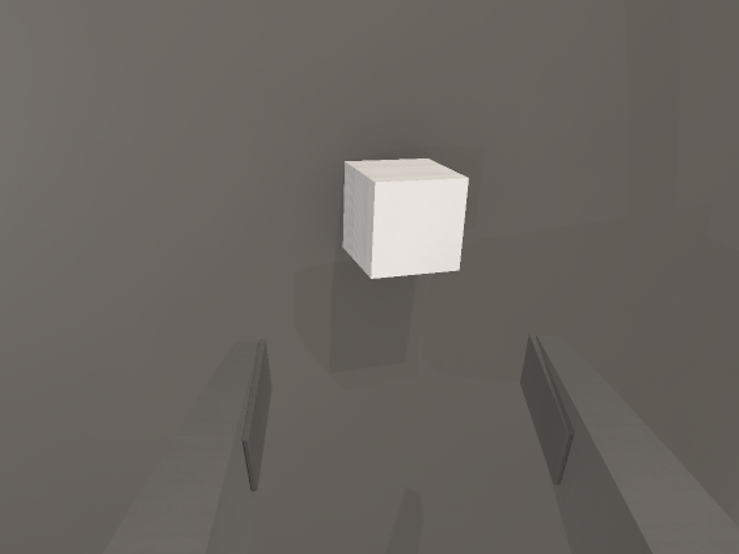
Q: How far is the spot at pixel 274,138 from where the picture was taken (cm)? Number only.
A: 16.3
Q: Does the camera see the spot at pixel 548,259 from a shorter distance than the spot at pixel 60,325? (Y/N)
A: N
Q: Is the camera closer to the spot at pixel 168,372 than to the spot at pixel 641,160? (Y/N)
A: Y
